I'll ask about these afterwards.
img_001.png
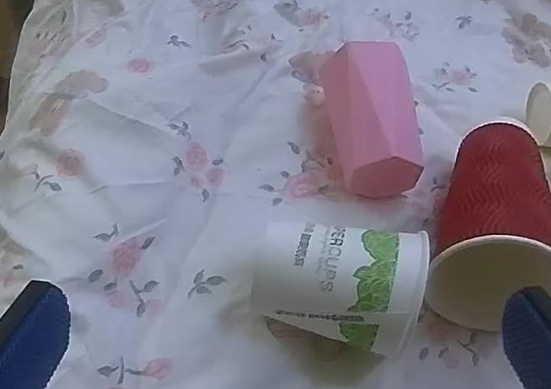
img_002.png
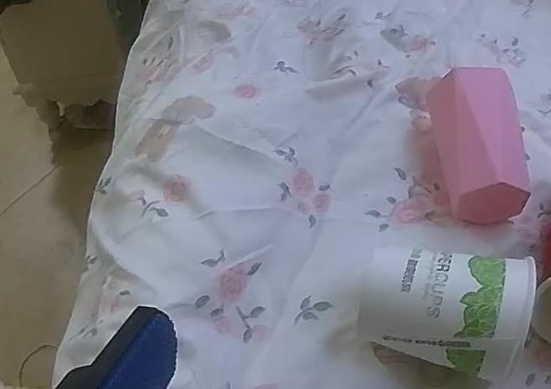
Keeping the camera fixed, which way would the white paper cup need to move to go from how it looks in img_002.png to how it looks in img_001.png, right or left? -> left
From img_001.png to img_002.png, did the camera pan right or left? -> left
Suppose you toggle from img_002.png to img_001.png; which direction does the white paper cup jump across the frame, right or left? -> left
